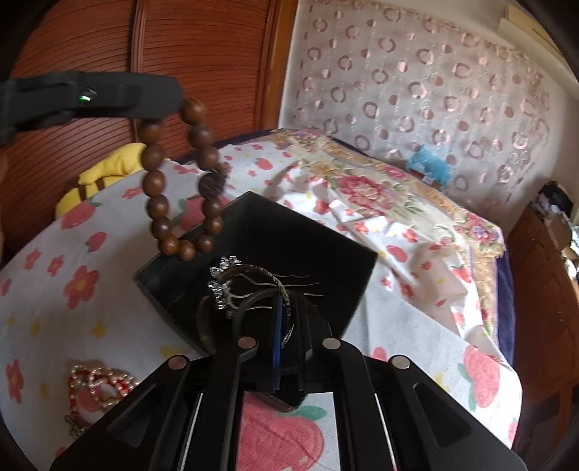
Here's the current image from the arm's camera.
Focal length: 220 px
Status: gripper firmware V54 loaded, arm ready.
The point at (389, 254) or the point at (195, 231): which one is farther away from the camera?
=> The point at (389, 254).
Can you tell how far the black jewelry box at (275, 236) is from the camera? In cm, please.
=> 20cm.
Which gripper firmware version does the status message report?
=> The status message reports firmware version V54.
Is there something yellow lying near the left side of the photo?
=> Yes, a yellow item lies near the left side.
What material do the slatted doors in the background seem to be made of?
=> Brown wood
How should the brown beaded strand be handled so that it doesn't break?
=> Lift gently, without tugging
